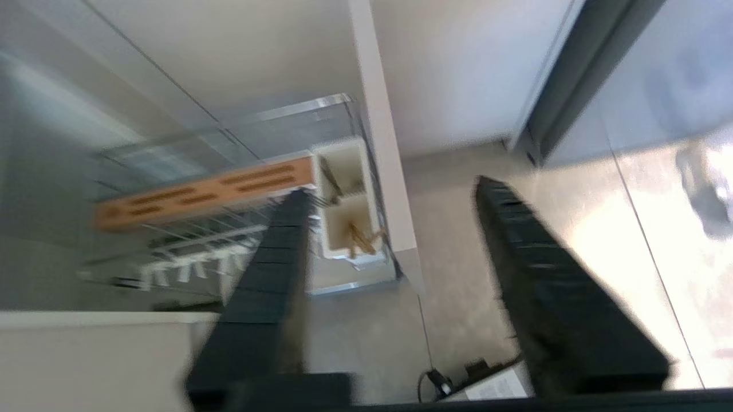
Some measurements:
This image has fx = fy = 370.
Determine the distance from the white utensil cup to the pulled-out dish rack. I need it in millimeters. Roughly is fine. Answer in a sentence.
The direct distance between the white utensil cup and the pulled-out dish rack works out to 236 mm.
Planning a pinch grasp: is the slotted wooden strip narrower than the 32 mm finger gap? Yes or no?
No.
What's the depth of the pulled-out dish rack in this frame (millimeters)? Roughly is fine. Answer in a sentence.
From the lens, the pulled-out dish rack is about 614 mm away.
